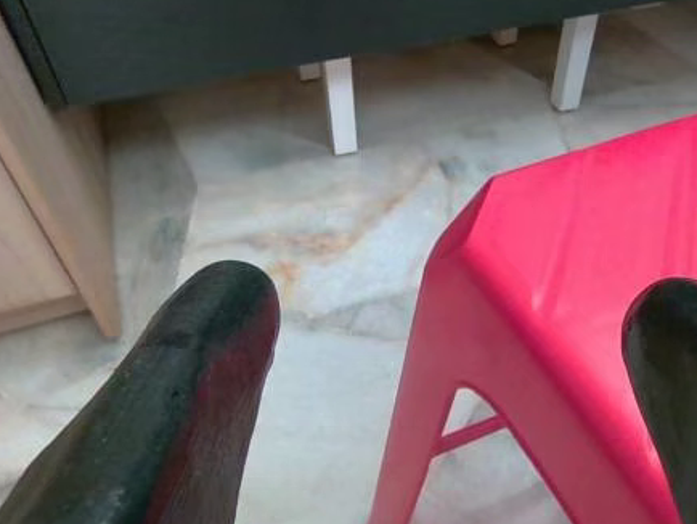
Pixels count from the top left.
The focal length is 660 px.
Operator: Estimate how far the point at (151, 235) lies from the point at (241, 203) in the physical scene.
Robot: ~0.137 metres
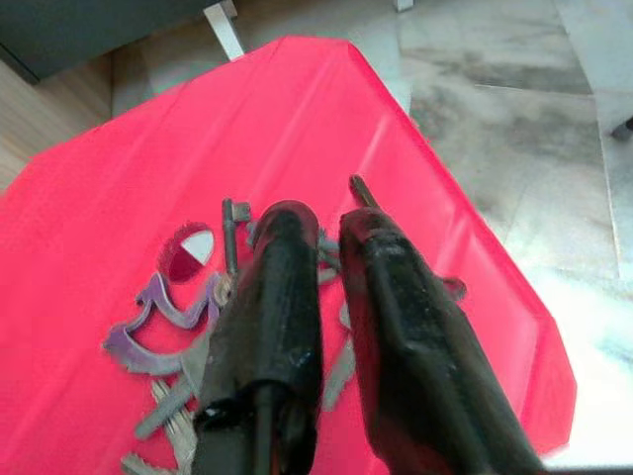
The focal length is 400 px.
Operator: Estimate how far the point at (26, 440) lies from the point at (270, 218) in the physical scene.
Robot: ~0.157 metres
